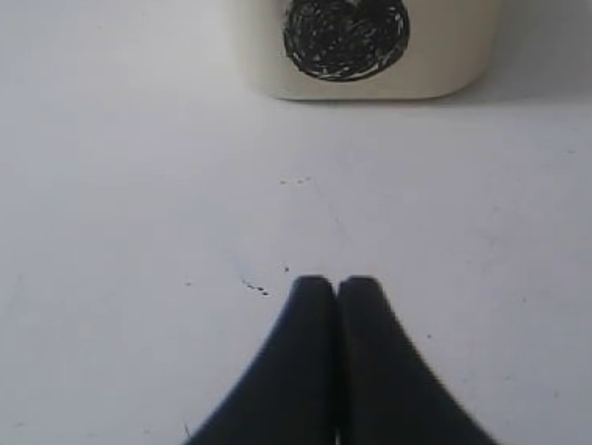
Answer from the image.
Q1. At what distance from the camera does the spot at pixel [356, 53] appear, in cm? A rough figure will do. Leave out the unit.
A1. 41

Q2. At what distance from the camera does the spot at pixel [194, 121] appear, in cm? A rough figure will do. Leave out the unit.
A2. 43

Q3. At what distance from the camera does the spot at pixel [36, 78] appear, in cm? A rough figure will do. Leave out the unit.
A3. 48

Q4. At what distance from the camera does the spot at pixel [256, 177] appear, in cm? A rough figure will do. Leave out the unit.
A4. 39

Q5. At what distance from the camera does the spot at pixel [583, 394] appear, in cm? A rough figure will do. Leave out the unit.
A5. 29

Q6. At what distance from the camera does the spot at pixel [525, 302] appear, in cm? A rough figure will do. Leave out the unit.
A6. 32

